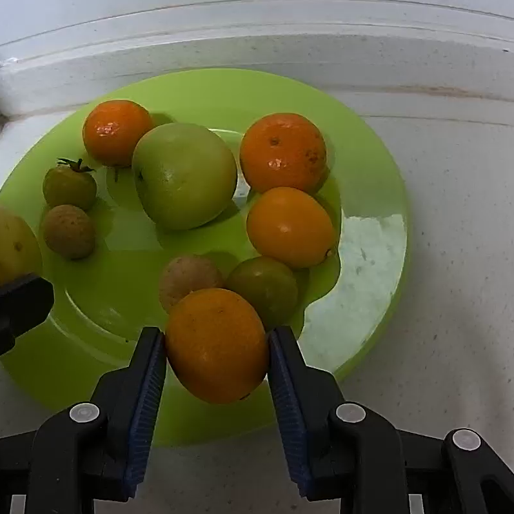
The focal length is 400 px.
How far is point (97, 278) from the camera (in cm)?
19.0
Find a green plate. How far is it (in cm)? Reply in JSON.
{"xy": [104, 292], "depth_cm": 18.5}
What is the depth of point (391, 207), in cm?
17.2
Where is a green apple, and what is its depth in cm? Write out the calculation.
Position in the image: (183, 167)
Edge pixels: (174, 123), (196, 226)
Span in pixels = sqrt((196 - 174)^2 + (226 - 123)^2) = 105 px
Physical span ≈ 4.7 cm
Depth = focal length * physical span / span in pixels = 400 * 4.7 / 105 = 17.9 cm
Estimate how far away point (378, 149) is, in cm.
19.1
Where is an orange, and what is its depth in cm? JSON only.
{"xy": [215, 338], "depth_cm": 11.0}
